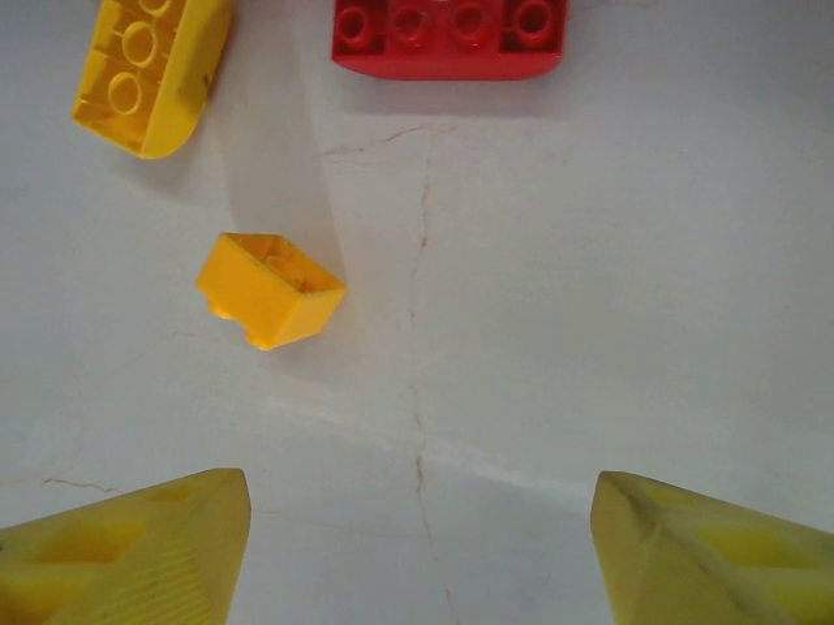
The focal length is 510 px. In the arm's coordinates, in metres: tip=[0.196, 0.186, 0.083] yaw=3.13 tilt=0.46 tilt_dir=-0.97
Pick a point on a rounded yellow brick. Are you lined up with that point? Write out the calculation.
Rounded yellow brick: at (143, 60)
Spot straight below the gripper: (481, 399)
Error right in the image ≈ -0.104 m
Error up in the image ≈ 0.106 m
Image right, in the arm's axes = (cos(yaw), sin(yaw)) = (cos(3.13), sin(3.13)) = (-1.000, 0.012)
Image up, in the arm's axes = (-sin(yaw), cos(yaw)) = (-0.012, -1.000)
Move = error right * image right + error up * image up = -0.104 * (-1.000, 0.012) + 0.106 * (-0.012, -1.000) = (0.103, -0.107) m
Goal = tip + move = (0.196, 0.186) + (0.103, -0.107) = (0.299, 0.079) m
Distance to move = sqrt(0.103^2 + (-0.107)^2) = 0.149 m
Lined up (within 0.02 m)? 0.149 >= 0.02, so no
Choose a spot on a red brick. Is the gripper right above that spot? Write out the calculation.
Red brick: at (451, 33)
Spot straight below the gripper: (481, 399)
Error right in the image ≈ -0.006 m
Error up in the image ≈ 0.102 m
Image right, in the arm's axes = (cos(yaw), sin(yaw)) = (cos(3.13), sin(3.13)) = (-1.000, 0.012)
Image up, in the arm's axes = (-sin(yaw), cos(yaw)) = (-0.012, -1.000)
Move = error right * image right + error up * image up = -0.006 * (-1.000, 0.012) + 0.102 * (-0.012, -1.000) = (0.005, -0.102) m
Goal = tip + move = (0.196, 0.186) + (0.005, -0.102) = (0.201, 0.084) m
Distance to move = sqrt(0.005^2 + (-0.102)^2) = 0.102 m
Lined up (within 0.02 m)? 0.102 >= 0.02, so no
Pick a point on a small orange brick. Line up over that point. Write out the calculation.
Small orange brick: at (270, 291)
Spot straight below the gripper: (481, 399)
Error right in the image ≈ -0.054 m
Error up in the image ≈ 0.035 m
Image right, in the arm's axes = (cos(yaw), sin(yaw)) = (cos(3.13), sin(3.13)) = (-1.000, 0.012)
Image up, in the arm's axes = (-sin(yaw), cos(yaw)) = (-0.012, -1.000)
Move = error right * image right + error up * image up = -0.054 * (-1.000, 0.012) + 0.035 * (-0.012, -1.000) = (0.054, -0.036) m
Goal = tip + move = (0.196, 0.186) + (0.054, -0.036) = (0.250, 0.150) m
Distance to move = sqrt(0.054^2 + (-0.036)^2) = 0.065 m
Lined up already (within 0.02 m)? 0.065 >= 0.02, so no
